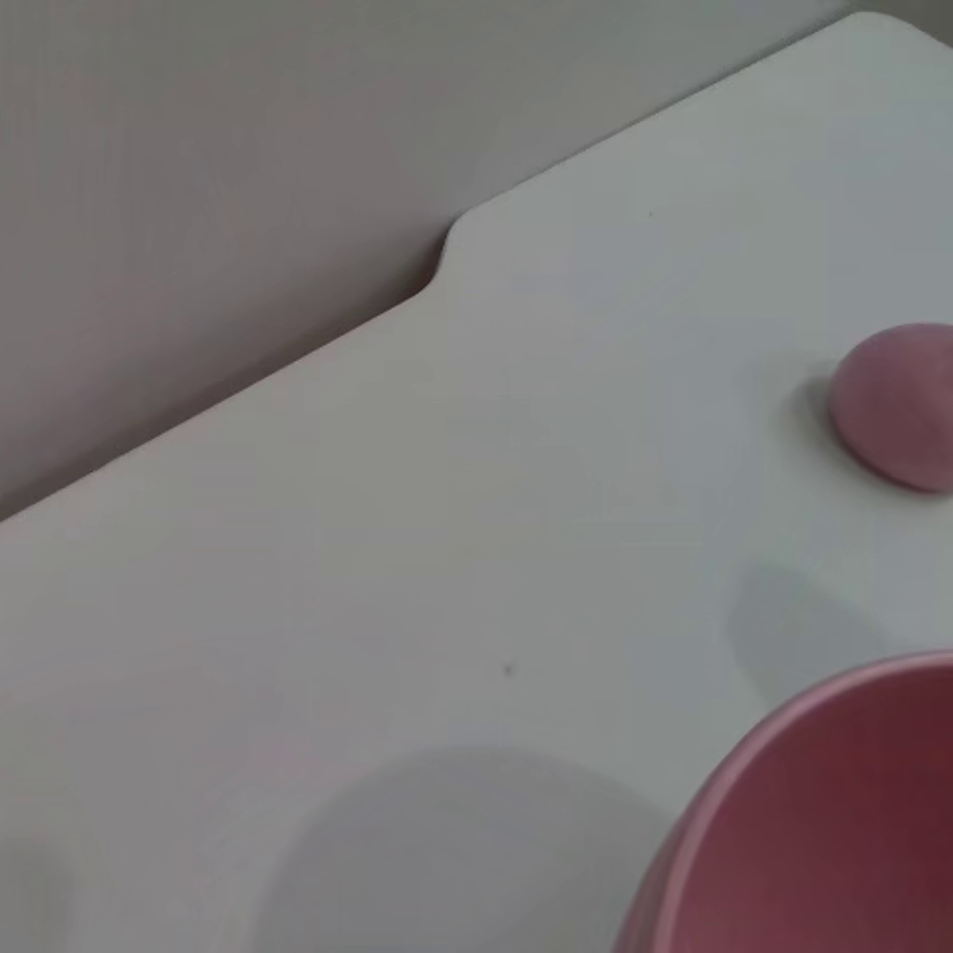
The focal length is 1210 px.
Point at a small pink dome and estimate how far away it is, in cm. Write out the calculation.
Pixel: (900, 402)
Opposite edges: (889, 328), (889, 481)
Apparent size = 481 − 328 = 153 px
Real size ≈ 5.7 cm
Depth = focal length × real size ÷ apparent size = 1210 × 5.7 ÷ 153 = 45.1 cm
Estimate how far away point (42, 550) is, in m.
0.37
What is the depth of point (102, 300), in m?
0.38
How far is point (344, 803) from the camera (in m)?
0.34
